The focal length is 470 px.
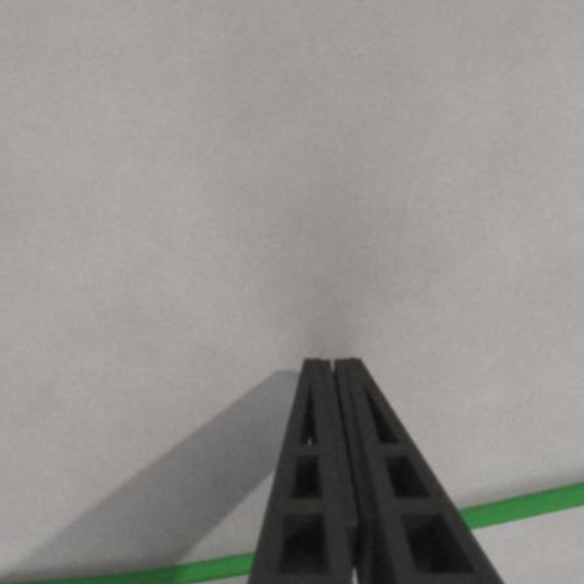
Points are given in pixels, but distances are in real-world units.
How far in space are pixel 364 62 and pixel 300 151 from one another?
19 mm

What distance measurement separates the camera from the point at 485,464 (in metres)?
0.12

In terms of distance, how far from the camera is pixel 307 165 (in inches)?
3.47

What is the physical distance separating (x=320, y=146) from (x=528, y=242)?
0.05 metres

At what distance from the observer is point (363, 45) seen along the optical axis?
8.0cm

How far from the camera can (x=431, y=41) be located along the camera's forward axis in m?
0.08

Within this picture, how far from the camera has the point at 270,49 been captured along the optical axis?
8.0 centimetres

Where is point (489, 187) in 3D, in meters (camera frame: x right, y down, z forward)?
(0.038, -0.020, 0.091)

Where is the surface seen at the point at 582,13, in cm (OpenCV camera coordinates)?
(4.8, -4.7, 7.9)

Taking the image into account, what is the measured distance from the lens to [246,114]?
84 millimetres

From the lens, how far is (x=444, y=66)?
0.269 feet

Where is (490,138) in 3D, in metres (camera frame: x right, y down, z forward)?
(0.037, -0.028, 0.087)

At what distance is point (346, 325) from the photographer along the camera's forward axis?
10.2cm

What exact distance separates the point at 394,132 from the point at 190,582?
0.12 metres

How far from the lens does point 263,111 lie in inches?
3.32

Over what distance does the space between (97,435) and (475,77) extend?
112 millimetres

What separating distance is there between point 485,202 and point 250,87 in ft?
0.16
